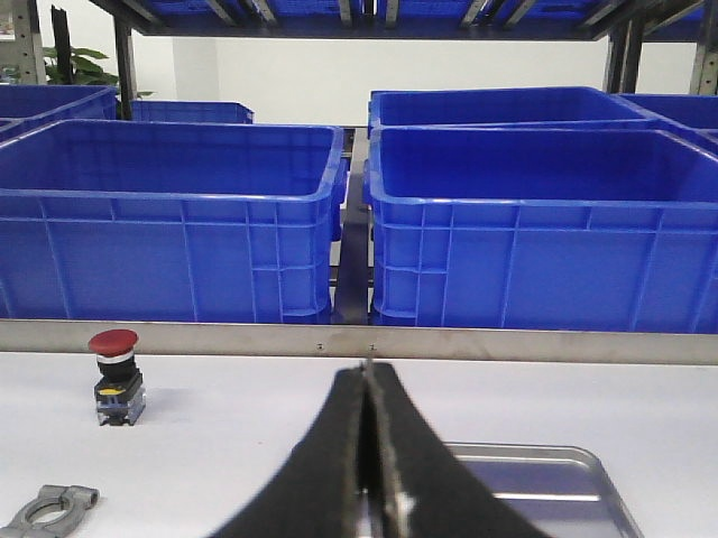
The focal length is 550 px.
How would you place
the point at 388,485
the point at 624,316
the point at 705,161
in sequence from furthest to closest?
the point at 705,161 > the point at 624,316 > the point at 388,485

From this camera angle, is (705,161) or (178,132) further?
(178,132)

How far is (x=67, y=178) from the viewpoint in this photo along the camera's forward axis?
2.692ft

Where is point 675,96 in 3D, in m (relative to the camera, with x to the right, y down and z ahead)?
(0.596, -0.296, 1.037)

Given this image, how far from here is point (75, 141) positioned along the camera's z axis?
0.821 m

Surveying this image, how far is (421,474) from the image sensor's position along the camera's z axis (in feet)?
0.243

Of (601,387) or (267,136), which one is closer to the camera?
(601,387)

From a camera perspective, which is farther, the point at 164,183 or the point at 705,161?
the point at 164,183

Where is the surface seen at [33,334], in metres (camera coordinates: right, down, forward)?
(-0.348, 0.085, 0.602)

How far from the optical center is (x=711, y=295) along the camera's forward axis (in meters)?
0.559

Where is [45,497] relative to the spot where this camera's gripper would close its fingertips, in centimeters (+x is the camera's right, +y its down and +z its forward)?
(-21.3, 13.2, 26.1)

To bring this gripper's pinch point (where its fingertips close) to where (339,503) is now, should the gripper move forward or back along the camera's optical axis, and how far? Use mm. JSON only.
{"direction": "back", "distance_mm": 49}

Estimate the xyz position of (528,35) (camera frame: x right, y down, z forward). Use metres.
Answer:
(0.681, -0.868, 2.187)

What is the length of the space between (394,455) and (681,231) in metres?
0.545

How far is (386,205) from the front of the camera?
53.3 cm

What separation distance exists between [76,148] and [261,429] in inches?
22.62

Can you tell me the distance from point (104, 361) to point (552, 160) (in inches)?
25.49

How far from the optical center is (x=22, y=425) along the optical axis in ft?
1.560

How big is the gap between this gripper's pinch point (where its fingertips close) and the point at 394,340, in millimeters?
476

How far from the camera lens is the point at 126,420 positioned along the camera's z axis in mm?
474

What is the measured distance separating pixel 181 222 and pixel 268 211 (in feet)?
0.291

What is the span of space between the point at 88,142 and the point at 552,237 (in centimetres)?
67.0

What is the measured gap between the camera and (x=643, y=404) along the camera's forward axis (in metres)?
0.513

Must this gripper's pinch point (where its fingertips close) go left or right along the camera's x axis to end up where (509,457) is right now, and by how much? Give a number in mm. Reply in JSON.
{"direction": "right", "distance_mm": 116}

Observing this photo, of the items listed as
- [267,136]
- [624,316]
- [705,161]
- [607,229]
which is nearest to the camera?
[607,229]

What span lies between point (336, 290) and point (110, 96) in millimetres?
708

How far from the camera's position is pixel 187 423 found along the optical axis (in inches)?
18.86
